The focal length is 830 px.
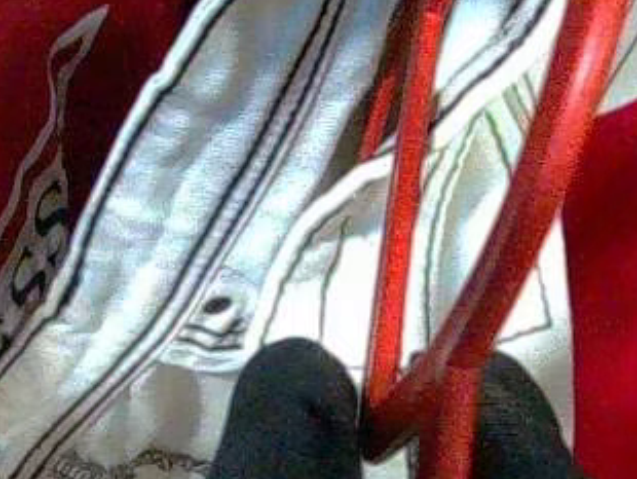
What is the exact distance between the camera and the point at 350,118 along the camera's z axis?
153mm

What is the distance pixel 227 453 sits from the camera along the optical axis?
2.81 inches

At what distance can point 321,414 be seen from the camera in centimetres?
7.5

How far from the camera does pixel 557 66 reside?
0.059m

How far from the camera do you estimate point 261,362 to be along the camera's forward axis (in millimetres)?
86
